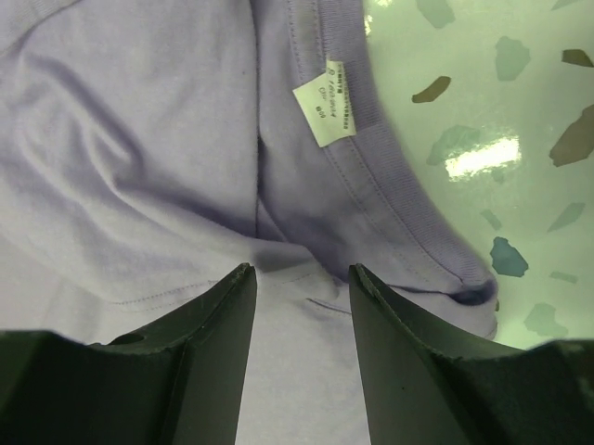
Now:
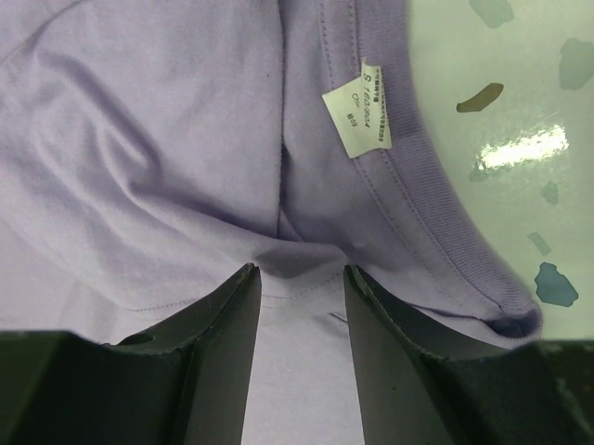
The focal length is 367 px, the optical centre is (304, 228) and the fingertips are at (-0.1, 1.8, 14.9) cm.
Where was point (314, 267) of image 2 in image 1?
[290, 254]
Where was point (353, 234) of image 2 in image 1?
[325, 217]
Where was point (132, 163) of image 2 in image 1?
[116, 160]
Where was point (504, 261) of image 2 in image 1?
[462, 238]
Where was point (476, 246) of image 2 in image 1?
[436, 224]
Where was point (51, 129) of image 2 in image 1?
[36, 129]
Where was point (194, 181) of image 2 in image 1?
[176, 175]
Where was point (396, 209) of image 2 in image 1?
[364, 192]
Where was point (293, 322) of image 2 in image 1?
[274, 308]
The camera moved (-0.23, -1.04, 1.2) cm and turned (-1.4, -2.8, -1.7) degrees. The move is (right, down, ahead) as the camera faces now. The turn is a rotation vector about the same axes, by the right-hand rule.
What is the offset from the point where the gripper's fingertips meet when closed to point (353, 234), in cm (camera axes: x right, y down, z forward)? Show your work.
Same point in image 1: (325, 217)
Lens distortion: small
Without the rotation = (325, 217) rotated by (1.4, 2.8, 1.7) degrees = (344, 209)
Parallax in y = 209 - 234 = -25 px
Pixels from centre = 209 - 228 = -19 px
Depth = (focal length * move down - pixels from centre * move ahead) / parallax = (367 * (-1.04) - (-19) * 1.2) / (-25) = (-381.68 - (-22.8)) / (-25) = -358.88 / (-25) = 14.4 cm
Right of the camera = (x - centre x) * depth / focal length = (353 - 304) * 14.4 / 367 = 1.9 cm
Down from the camera = (y - centre y) * depth / focal length = (234 - 228) * 14.4 / 367 = 0.2 cm
Offset = (right, down, depth) - fingertips = (1.9, 0.2, 14.4) - (-0.1, 1.8, 14.9) = (2.0, -1.6, -0.5) cm
Between the fingers? maybe
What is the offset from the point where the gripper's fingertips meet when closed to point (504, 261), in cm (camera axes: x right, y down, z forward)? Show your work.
Same point in image 1: (462, 238)
Lens distortion: small
Without the rotation = (462, 238) rotated by (1.4, 2.8, 1.7) degrees = (483, 234)
Parallax in y = 234 - 261 = -27 px
Pixels from centre = 234 - 228 = 6 px
Depth = (focal length * move down - pixels from centre * move ahead) / parallax = (367 * (-1.04) - 6 * 1.2) / (-27) = (-381.68 - 7.2) / (-27) = -388.88 / (-27) = 14.4 cm
Right of the camera = (x - centre x) * depth / focal length = (504 - 304) * 14.4 / 367 = 7.8 cm
Down from the camera = (y - centre y) * depth / focal length = (261 - 228) * 14.4 / 367 = 1.3 cm
Offset = (right, down, depth) - fingertips = (7.8, 1.3, 14.4) - (-0.1, 1.8, 14.9) = (7.9, -0.5, -0.5) cm
Between the fingers? no
